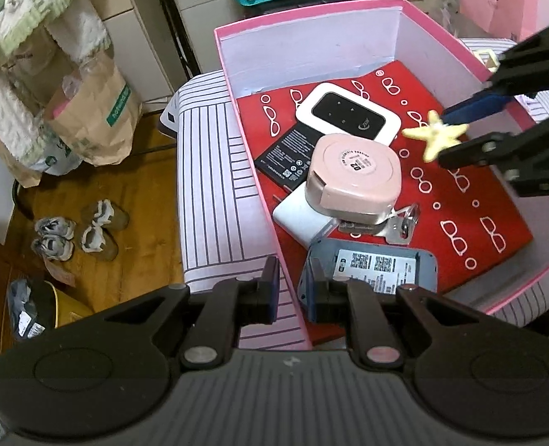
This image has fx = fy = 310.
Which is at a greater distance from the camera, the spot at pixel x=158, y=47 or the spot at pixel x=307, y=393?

the spot at pixel x=158, y=47

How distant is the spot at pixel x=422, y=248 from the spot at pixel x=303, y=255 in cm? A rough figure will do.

10 cm

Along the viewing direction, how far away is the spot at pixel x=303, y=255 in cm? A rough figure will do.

24 cm

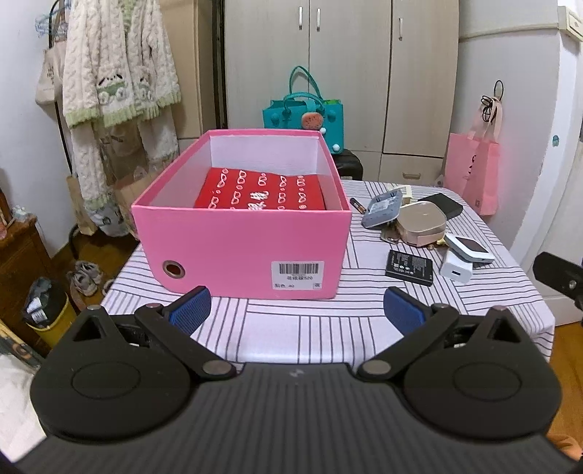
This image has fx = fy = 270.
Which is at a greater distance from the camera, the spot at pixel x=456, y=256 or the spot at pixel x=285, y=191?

the spot at pixel x=285, y=191

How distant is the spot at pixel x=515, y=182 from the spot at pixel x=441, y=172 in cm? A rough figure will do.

60 cm

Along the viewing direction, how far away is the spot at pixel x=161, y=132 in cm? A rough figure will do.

117 cm

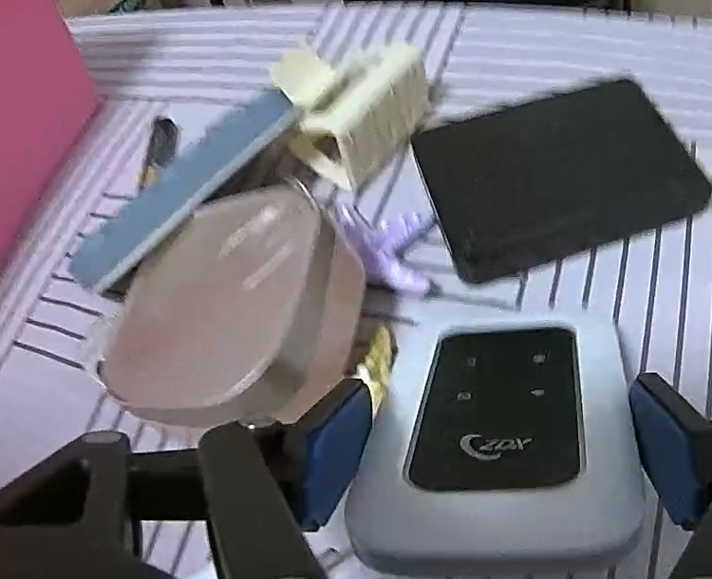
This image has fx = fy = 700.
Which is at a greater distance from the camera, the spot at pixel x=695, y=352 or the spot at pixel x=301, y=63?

the spot at pixel x=301, y=63

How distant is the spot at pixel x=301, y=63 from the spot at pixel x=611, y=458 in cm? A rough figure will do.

20 cm

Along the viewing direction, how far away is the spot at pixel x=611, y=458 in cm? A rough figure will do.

12 cm

